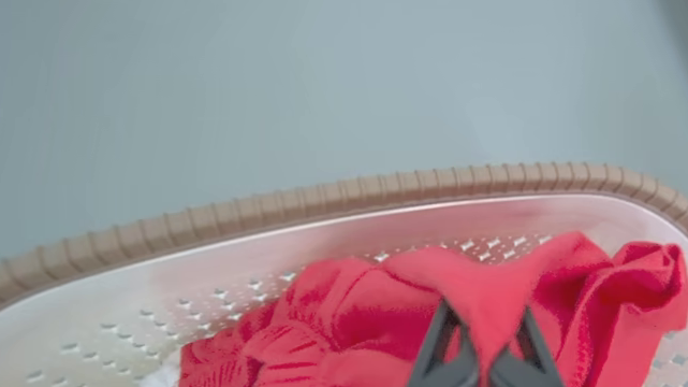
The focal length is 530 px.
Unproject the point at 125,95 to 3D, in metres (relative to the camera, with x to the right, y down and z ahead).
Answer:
(-0.128, -0.058, 0.363)

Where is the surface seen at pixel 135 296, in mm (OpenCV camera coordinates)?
(-69, 36, 197)

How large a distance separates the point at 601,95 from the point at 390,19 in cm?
17.4

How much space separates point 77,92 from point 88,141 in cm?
3.3

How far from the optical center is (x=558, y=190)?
0.653 feet

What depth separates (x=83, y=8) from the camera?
1.257 feet

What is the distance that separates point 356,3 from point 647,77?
243 mm

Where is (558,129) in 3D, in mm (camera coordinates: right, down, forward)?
(161, -50, 380)

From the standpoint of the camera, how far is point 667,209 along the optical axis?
0.590ft

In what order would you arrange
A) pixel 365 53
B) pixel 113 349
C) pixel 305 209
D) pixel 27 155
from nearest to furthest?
pixel 305 209 → pixel 113 349 → pixel 27 155 → pixel 365 53

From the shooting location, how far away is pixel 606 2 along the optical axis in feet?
1.424

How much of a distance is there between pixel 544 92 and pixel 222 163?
0.236 m

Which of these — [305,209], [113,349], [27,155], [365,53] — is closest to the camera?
[305,209]

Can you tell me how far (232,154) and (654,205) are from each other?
0.252m

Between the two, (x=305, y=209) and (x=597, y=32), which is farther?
(x=597, y=32)

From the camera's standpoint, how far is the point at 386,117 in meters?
0.372

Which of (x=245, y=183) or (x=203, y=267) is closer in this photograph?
(x=203, y=267)

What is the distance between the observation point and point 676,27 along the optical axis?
43.1 cm

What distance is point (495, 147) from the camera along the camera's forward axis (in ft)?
1.211

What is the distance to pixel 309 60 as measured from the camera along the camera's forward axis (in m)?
0.384

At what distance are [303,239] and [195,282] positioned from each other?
0.041 m

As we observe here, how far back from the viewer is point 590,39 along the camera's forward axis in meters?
0.417

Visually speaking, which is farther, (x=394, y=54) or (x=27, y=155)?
(x=394, y=54)
